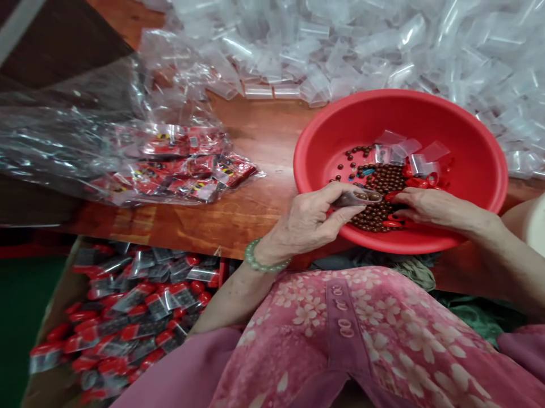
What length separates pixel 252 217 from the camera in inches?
14.55

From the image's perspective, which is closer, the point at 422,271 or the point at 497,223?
the point at 497,223

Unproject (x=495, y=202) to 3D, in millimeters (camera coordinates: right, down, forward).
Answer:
(327, -3, 195)

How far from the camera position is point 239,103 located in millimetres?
409

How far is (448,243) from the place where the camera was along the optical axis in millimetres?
198

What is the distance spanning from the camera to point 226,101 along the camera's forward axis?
0.412m

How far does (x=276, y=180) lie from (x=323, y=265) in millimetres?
234

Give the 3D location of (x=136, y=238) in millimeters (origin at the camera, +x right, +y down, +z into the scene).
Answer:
(-231, 82, 405)

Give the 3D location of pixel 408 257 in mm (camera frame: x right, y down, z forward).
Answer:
(236, 126, 270)

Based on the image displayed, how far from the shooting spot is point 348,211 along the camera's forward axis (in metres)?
0.179

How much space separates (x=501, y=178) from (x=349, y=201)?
0.269 meters

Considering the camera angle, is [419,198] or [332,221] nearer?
[332,221]

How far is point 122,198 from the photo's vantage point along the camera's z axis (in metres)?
0.385

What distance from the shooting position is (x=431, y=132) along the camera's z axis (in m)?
0.271

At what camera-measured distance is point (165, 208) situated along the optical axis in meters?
0.403

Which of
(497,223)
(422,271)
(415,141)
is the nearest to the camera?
(497,223)

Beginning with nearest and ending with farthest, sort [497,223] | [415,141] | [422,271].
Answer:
[497,223] < [422,271] < [415,141]

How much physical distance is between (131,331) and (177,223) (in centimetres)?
33.1

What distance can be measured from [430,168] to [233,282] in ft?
1.373

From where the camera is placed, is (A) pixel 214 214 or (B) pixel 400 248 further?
(A) pixel 214 214

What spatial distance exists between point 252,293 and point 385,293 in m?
0.160

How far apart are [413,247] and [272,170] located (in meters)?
0.301

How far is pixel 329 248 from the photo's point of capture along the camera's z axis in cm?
33.3
